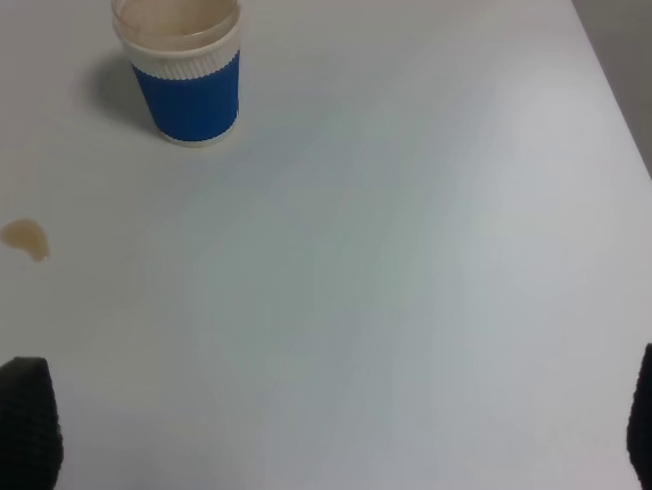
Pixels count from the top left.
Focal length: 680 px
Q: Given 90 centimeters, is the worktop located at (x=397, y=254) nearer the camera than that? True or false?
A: True
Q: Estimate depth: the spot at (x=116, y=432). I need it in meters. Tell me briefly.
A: The distance between the lens and the spot at (x=116, y=432) is 0.339 meters.
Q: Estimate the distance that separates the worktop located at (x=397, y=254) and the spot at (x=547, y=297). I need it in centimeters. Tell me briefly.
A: As the crow flies, the worktop located at (x=397, y=254) to the spot at (x=547, y=297) is 8.9 centimeters.
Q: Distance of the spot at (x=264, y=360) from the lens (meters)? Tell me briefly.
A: The z-distance from the camera to the spot at (x=264, y=360) is 0.364 meters.
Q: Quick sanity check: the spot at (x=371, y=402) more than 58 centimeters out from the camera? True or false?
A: False
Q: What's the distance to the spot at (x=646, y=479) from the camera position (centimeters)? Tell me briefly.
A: From where the picture was taken, the spot at (x=646, y=479) is about 11.7 centimeters away.
